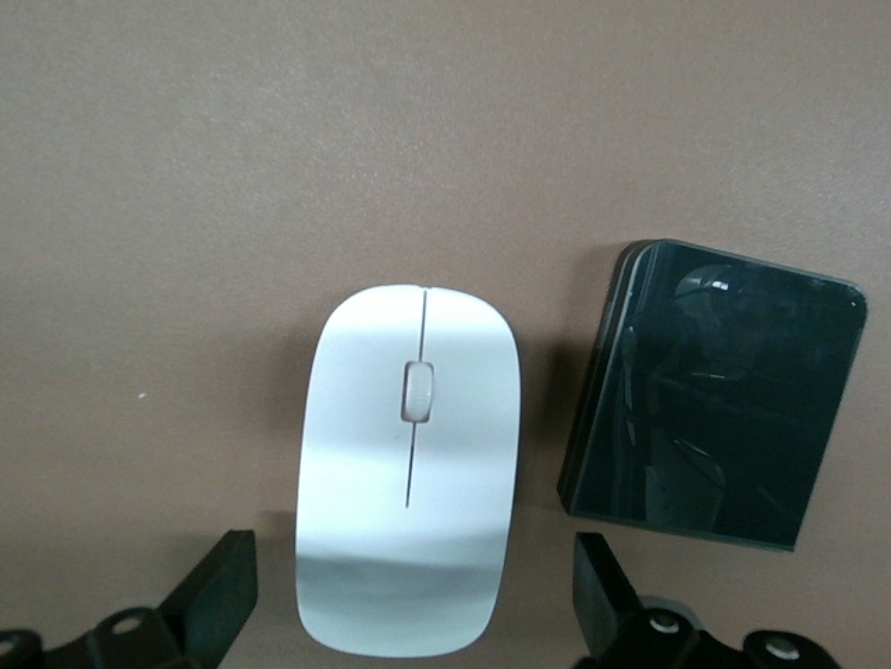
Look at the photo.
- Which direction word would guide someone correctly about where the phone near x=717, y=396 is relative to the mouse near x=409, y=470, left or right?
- right
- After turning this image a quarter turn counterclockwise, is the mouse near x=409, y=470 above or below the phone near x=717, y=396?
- below
